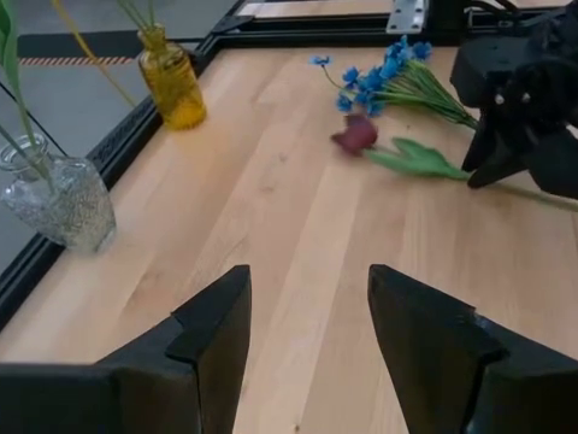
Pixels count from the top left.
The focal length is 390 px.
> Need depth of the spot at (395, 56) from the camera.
Roughly 51 cm.
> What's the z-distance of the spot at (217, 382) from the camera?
Around 7 cm.
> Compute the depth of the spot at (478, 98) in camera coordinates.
30 cm, roughly.
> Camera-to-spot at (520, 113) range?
That's 32 cm.
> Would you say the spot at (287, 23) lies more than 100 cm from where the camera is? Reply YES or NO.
NO
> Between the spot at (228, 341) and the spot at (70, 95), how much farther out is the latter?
Approximately 242 cm.
